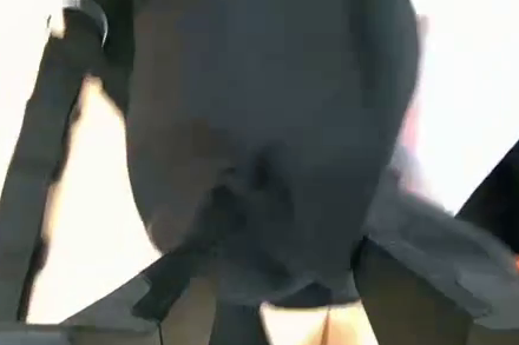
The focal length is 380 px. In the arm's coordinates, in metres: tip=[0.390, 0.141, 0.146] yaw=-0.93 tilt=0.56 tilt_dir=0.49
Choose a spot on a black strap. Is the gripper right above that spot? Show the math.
Black strap: pixel (14, 252)
Where the gripper would land: (244, 241)
Offset right in the picture ≈ -0.145 m
Offset up in the picture ≈ -0.008 m
Picture right, in the arm's axes = (cos(yaw), sin(yaw)) = (cos(-0.93), sin(-0.93)) = (0.598, -0.802)
Picture up, in the arm's axes = (-sin(yaw), cos(yaw)) = (0.802, 0.598)
Move = offset right * picture right + offset up * picture up = -0.145 * (0.598, -0.802) + (-0.008) * (0.802, 0.598) = (-0.093, 0.112) m
Target = tip + move = (0.390, 0.141) + (-0.093, 0.112) = (0.297, 0.253) m
Length of the move = sqrt((-0.093)^2 + 0.112^2) = 0.146 m
Lined up (within 0.02 m)? 0.146 >= 0.02, so no
